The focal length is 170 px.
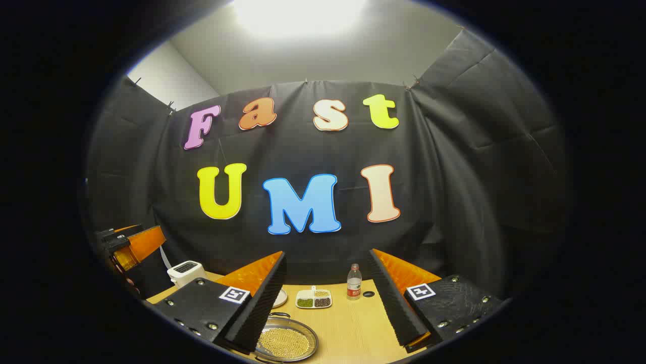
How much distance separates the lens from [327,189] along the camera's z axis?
0.776 m

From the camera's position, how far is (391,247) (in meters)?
0.730

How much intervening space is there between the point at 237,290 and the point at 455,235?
914 millimetres

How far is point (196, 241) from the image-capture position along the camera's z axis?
0.665 meters

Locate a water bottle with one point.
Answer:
[354,282]

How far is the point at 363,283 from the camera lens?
68.0 cm

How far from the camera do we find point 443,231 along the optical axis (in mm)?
669

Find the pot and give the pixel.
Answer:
(285,343)

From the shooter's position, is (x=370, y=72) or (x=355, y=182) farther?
(x=370, y=72)

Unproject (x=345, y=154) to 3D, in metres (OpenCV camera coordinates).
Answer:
(0.111, -0.184, 0.816)

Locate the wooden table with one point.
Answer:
(353, 328)

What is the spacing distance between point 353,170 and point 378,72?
2012 mm

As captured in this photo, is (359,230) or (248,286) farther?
(359,230)

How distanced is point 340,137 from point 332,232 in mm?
556

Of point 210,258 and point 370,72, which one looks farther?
point 370,72

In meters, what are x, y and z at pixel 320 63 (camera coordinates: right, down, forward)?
(-0.056, -1.875, 1.593)

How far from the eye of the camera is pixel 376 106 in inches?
35.40

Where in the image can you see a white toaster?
(185, 273)

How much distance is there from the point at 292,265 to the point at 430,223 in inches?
31.10

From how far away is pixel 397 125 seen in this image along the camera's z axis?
876 millimetres

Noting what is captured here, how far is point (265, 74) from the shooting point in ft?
5.668
